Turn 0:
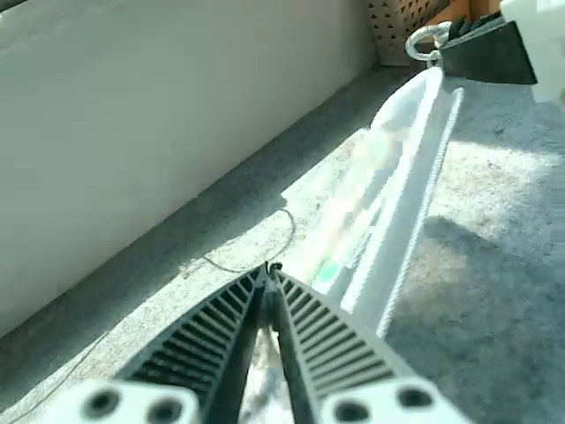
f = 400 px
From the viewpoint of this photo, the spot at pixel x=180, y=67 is 471 mm away.
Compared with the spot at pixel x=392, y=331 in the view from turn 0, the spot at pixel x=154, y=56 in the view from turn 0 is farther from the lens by 169 mm.
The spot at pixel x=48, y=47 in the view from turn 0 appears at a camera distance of 390 mm.
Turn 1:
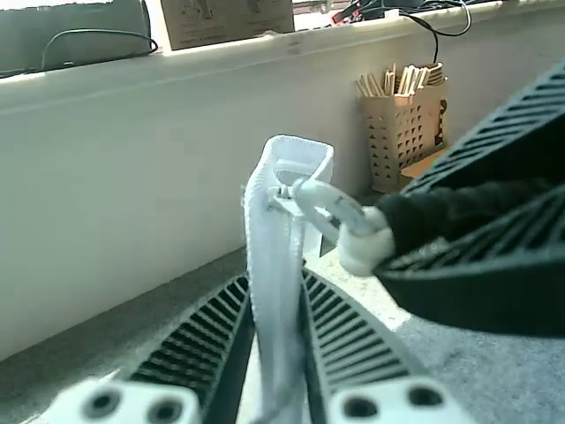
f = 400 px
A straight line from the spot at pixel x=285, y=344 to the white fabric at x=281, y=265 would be 24 mm long.
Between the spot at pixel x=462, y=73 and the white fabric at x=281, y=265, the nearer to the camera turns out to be the white fabric at x=281, y=265.
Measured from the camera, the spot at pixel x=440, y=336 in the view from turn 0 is 266 mm away.
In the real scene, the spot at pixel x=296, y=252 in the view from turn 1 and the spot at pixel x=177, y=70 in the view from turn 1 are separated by 371 mm, point to point.
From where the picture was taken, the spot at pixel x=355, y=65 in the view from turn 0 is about 630 mm away.
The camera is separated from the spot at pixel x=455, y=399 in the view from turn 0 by 234 mm.
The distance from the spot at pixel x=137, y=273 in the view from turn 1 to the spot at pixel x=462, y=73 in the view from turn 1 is 681 mm.
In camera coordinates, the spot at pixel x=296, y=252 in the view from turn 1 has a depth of 127 mm.
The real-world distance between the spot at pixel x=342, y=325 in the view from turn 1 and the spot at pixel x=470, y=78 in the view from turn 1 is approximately 825 mm.
